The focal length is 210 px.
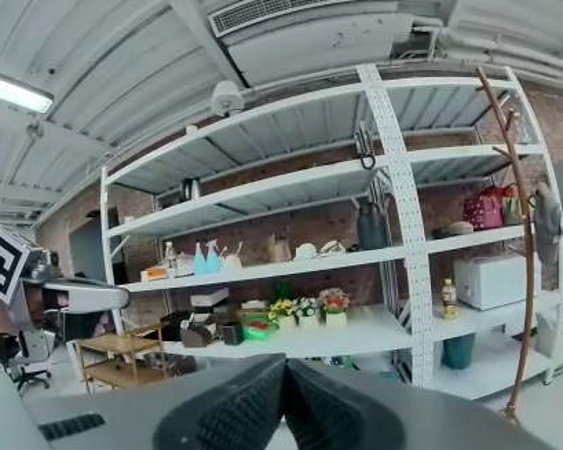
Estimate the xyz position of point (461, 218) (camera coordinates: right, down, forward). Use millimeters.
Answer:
(1383, -100, 1311)

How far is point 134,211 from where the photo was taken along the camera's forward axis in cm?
214.0

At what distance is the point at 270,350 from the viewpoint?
93.3 centimetres

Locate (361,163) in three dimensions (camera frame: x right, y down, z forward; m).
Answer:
(0.357, -0.288, 0.907)

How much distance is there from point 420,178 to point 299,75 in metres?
1.297

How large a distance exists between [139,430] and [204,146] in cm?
150.4

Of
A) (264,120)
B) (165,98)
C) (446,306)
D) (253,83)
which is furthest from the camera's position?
(165,98)

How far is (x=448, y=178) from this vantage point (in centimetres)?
131.1

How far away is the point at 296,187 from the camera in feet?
3.563

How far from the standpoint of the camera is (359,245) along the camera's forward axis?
96.9 cm

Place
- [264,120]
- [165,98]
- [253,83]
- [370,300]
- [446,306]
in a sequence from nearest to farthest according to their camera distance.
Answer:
[446,306] → [264,120] → [370,300] → [253,83] → [165,98]

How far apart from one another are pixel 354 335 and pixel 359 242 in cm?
47.9

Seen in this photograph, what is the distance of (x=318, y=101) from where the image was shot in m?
1.020

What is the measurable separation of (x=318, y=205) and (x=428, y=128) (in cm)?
107.2

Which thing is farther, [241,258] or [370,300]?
[241,258]

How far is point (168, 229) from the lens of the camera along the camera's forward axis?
1.597 m

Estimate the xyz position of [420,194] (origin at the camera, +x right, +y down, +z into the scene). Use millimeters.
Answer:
(1043, -257, 1409)

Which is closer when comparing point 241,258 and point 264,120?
point 264,120

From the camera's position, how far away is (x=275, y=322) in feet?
3.996

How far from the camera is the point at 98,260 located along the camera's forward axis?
5.241 ft

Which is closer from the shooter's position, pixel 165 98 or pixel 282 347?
pixel 282 347

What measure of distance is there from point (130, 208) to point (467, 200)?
308.3cm

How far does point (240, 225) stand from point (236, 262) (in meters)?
0.611
